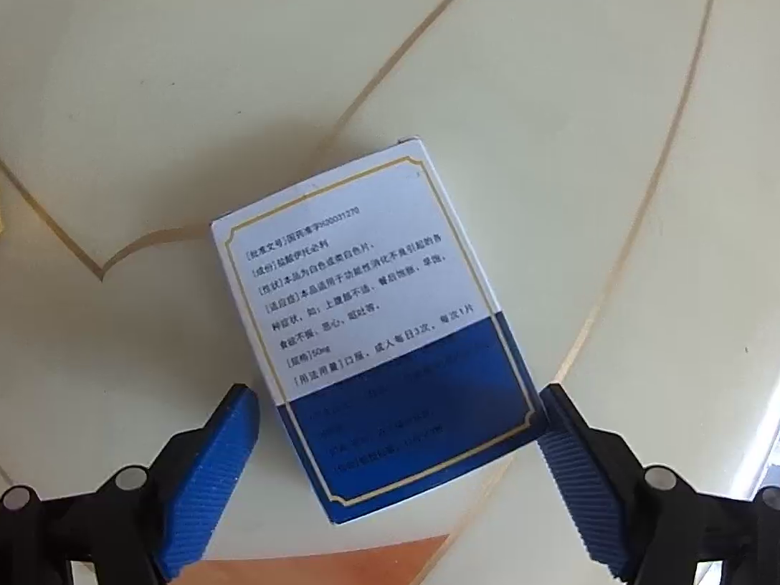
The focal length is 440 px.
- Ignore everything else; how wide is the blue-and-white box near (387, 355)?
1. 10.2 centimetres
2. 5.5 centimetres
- 2
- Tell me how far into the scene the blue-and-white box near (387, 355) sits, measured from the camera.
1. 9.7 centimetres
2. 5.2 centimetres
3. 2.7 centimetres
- 1
